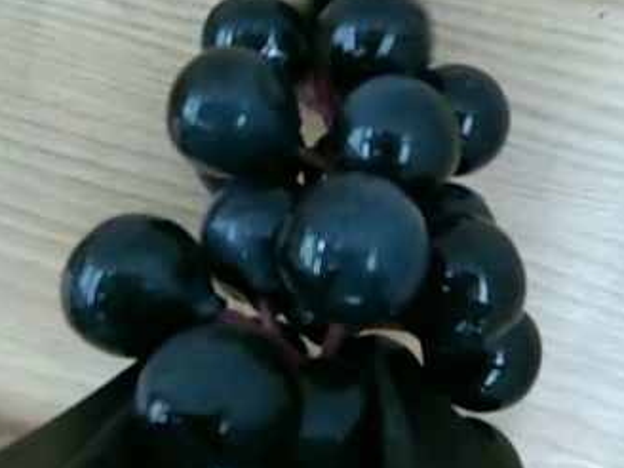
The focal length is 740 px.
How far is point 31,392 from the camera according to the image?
190mm

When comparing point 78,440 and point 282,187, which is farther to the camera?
point 282,187

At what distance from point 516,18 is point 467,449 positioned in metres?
0.122

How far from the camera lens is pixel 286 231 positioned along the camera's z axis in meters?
0.104

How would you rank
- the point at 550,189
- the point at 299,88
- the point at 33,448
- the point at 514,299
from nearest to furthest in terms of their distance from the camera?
1. the point at 33,448
2. the point at 514,299
3. the point at 299,88
4. the point at 550,189

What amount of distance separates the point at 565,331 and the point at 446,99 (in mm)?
89

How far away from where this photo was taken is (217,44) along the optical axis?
0.418ft

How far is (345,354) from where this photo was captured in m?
0.114

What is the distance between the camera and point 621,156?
6.85 inches

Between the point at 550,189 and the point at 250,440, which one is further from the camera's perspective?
the point at 550,189

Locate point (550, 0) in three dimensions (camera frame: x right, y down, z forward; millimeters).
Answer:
(58, -56, 171)

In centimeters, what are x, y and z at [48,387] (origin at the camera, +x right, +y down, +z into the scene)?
(-6.5, 3.7, 18.9)

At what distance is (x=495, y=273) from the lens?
4.34 inches

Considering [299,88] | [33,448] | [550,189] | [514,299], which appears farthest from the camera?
[550,189]

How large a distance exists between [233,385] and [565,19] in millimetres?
125

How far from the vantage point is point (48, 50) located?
0.591 ft

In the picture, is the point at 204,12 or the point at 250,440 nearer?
the point at 250,440

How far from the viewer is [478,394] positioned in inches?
4.69

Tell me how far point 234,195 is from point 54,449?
0.046 m

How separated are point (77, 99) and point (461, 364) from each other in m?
0.115

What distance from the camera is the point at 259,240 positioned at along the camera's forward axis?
111mm

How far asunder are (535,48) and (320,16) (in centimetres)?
7.1

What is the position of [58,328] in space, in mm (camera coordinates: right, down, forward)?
(-62, 23, 188)
